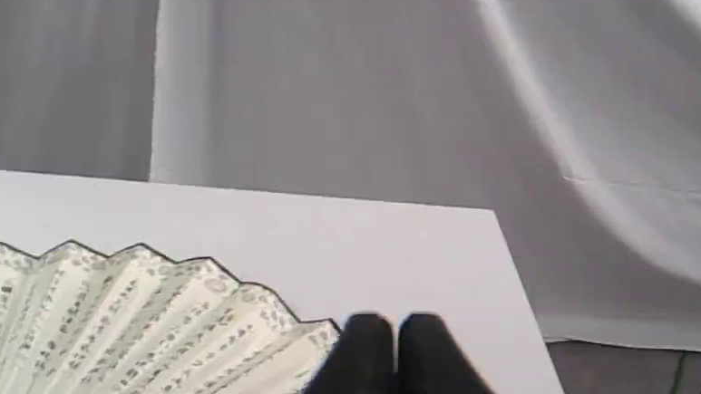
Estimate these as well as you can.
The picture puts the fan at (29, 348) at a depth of 0.57m.
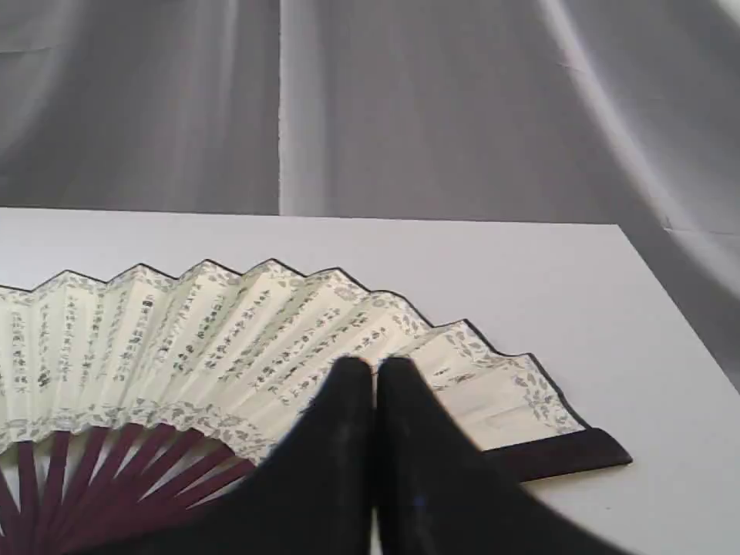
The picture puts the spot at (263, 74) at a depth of 1.37m.
